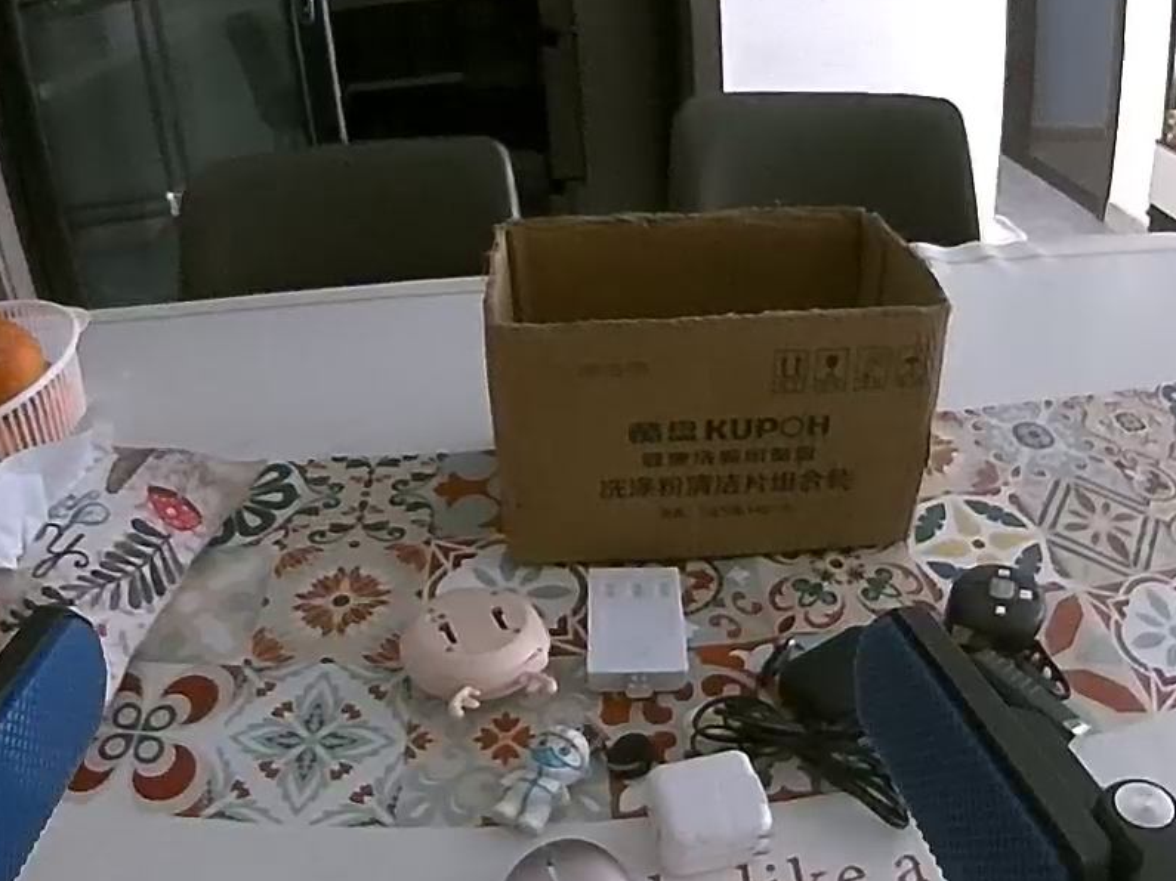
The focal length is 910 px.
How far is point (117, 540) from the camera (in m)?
0.468
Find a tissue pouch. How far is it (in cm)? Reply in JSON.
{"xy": [92, 521], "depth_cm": 46.9}
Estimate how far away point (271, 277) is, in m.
0.931
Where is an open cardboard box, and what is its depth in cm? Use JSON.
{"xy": [713, 377], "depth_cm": 43.0}
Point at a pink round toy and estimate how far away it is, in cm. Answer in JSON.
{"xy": [480, 643], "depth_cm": 40.8}
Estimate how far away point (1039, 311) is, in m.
0.701
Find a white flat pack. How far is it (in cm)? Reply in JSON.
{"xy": [635, 628], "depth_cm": 43.1}
